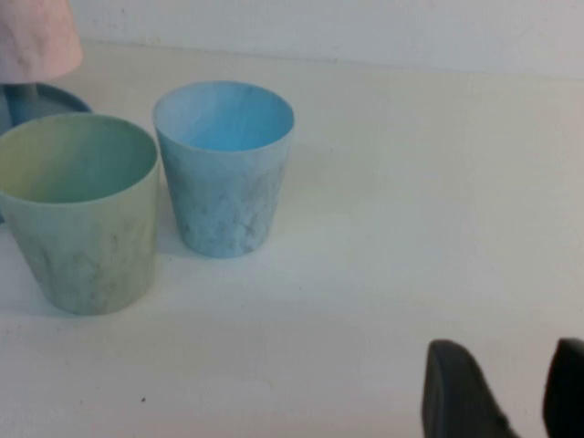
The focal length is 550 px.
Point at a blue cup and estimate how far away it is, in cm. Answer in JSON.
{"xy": [224, 132], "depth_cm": 35.1}
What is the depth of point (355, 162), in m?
0.445
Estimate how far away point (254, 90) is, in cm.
33.5
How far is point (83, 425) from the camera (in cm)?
26.1
